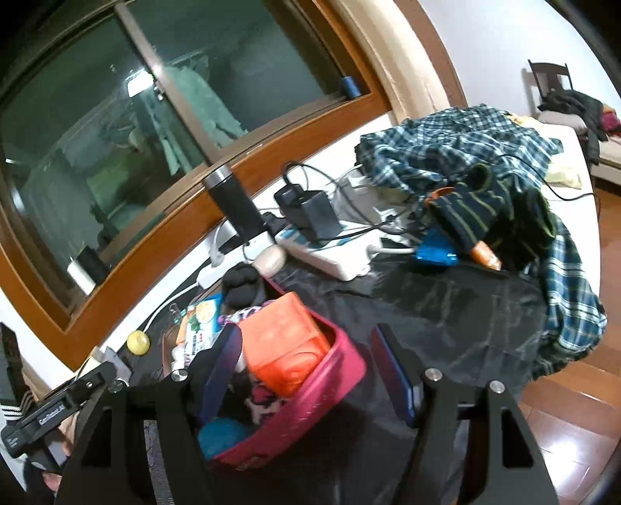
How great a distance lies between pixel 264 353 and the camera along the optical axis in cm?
15.5

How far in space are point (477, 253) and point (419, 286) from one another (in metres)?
0.077

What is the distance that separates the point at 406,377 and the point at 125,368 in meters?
0.530

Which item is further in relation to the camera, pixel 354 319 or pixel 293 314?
pixel 354 319

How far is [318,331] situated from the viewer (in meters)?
0.151

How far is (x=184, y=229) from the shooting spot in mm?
586

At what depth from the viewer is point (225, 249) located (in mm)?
607

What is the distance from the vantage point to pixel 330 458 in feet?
0.472

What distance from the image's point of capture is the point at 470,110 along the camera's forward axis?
1.661 feet

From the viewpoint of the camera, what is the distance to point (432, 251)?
234 mm

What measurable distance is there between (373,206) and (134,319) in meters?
0.684

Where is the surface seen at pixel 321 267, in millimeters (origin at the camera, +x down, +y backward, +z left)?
(3, -325, -22)

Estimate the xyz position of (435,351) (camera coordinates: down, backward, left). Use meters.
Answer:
(0.073, -0.172, -0.111)

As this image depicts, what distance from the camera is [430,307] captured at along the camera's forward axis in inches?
8.14

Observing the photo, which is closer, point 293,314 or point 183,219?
point 293,314

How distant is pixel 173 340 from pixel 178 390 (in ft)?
1.003

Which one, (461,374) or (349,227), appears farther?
(349,227)

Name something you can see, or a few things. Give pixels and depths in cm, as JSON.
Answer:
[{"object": "orange box", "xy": [283, 350], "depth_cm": 15.2}, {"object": "plaid shirt", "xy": [466, 155], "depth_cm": 27.6}, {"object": "blue ball", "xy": [221, 435], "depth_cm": 15.4}, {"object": "red box", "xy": [330, 385], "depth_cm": 16.6}]
